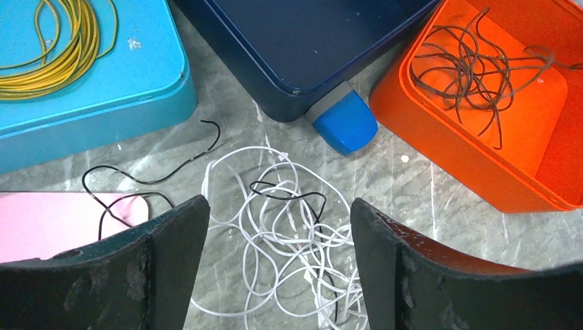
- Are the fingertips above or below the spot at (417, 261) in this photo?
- above
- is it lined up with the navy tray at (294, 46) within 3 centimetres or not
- yes
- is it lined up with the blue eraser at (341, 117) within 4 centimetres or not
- no
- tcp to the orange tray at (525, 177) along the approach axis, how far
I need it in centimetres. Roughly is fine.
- approximately 6 centimetres
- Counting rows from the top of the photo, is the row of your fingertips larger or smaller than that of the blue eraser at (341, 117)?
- larger
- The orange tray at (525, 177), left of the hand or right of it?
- right
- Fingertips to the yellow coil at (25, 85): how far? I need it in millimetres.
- approximately 204 millimetres
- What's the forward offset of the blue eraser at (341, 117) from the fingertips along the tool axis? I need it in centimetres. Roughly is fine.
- approximately 10 centimetres
